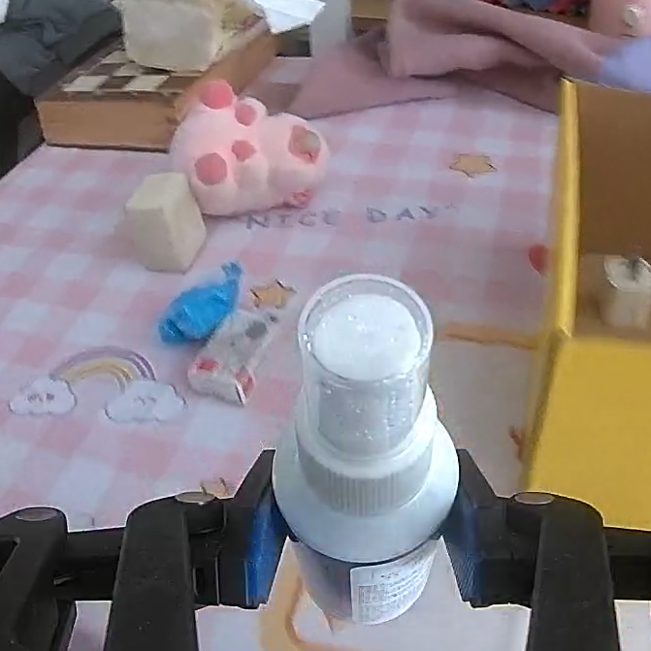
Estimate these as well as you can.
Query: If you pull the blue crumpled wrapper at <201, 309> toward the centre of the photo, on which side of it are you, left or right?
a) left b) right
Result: b)
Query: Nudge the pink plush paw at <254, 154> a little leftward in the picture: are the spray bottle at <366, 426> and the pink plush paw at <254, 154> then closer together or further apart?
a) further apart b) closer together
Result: a)
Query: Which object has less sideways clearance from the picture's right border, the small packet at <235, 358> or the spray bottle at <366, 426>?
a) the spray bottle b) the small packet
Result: a)
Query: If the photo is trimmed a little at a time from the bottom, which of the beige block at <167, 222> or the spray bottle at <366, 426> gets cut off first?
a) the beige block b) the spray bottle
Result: b)
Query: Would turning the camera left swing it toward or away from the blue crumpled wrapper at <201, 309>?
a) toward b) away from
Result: a)
